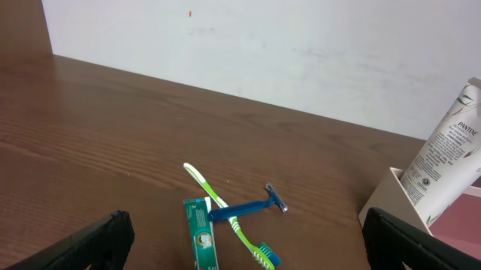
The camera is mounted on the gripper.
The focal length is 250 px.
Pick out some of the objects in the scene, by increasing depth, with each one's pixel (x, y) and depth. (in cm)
white Pantene bottle: [449, 162], 23.8 cm
green toothpaste box: [201, 234], 25.5 cm
green and white toothbrush: [261, 253], 25.8 cm
white box: [389, 196], 27.4 cm
blue razor: [223, 214], 28.6 cm

